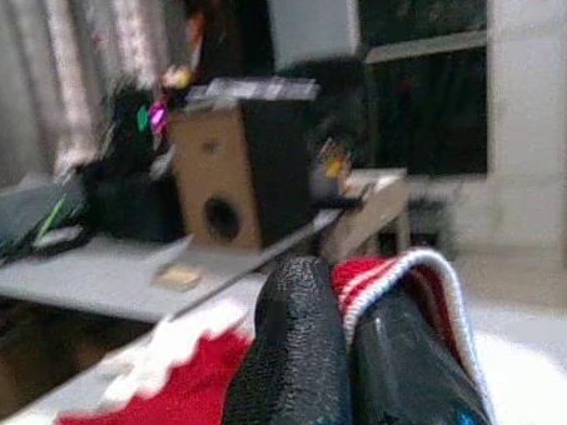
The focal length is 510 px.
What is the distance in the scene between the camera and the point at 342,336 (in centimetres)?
6.9

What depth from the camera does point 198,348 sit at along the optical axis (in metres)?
0.662

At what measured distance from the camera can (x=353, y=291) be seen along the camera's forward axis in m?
0.081

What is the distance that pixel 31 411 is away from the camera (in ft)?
1.959

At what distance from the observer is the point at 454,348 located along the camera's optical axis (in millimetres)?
79

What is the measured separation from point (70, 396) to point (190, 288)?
1.108 feet

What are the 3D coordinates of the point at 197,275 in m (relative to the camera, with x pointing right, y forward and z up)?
(-0.163, 0.957, -0.122)

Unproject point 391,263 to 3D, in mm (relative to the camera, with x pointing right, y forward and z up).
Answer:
(18, 87, -9)

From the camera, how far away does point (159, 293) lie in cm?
92.6

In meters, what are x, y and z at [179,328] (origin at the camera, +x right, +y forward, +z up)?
(-0.150, 0.728, -0.168)

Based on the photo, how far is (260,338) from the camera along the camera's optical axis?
0.070 metres

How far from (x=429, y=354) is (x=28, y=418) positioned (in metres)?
0.629

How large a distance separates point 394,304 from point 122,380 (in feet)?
2.094

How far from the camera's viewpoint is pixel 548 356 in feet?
1.998

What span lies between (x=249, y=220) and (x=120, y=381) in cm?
50.9

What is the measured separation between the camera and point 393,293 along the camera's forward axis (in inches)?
3.21
